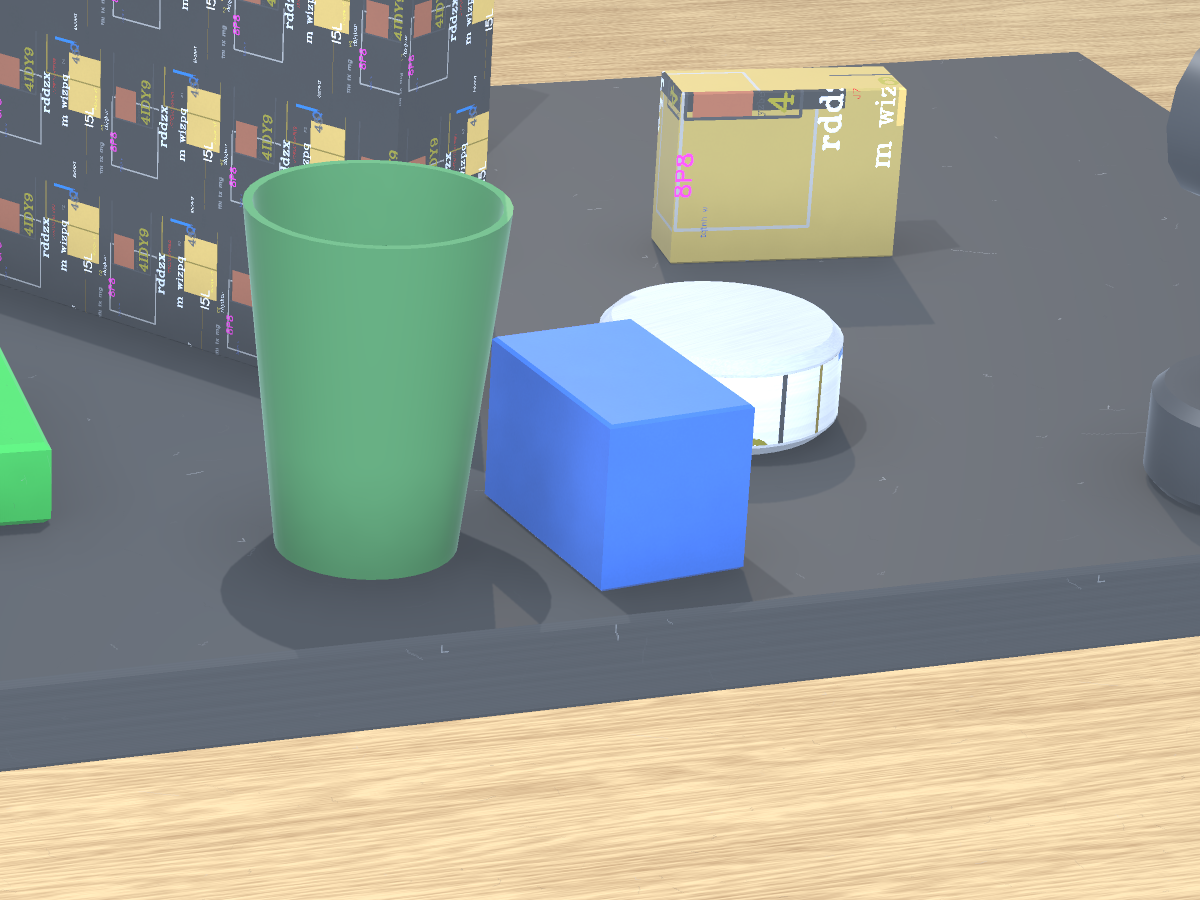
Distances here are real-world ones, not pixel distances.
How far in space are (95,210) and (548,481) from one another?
0.25m

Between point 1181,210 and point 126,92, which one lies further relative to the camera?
point 1181,210

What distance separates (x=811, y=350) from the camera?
141.5cm

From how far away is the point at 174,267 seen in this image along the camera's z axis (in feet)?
4.84

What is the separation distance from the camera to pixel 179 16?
1.44m

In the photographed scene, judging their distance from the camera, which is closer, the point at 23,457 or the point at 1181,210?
the point at 23,457

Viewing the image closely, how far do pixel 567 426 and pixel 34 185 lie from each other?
289mm

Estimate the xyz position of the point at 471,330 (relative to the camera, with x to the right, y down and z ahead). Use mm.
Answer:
(-40, -37, 1279)

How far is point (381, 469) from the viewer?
4.216 feet

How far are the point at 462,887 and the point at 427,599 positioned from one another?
54.23 inches

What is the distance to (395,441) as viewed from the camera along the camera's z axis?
1.28m

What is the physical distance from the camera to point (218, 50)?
1.43 metres

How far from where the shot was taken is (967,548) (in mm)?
1353

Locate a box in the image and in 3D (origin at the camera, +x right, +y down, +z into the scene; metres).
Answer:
(777,164), at (0.068, -0.109, 1.585)

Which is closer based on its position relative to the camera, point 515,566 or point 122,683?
point 122,683

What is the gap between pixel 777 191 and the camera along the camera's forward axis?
1.59 meters

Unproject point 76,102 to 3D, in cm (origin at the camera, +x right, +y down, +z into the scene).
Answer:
(-18.7, -12.4, 147.9)

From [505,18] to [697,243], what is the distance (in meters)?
2.89
